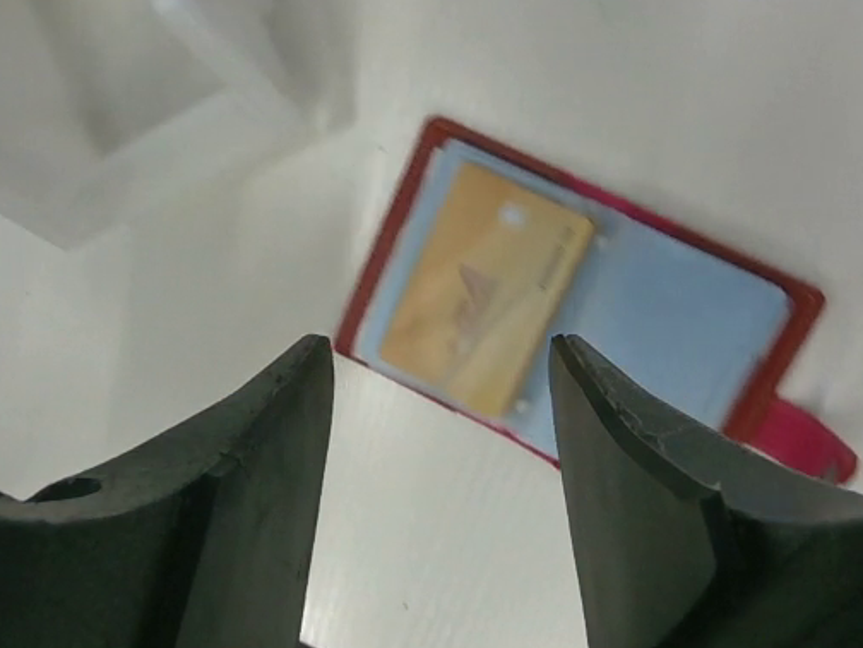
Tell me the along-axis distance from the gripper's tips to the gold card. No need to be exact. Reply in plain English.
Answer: About 0.10m, forward only.
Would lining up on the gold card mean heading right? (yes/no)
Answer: yes
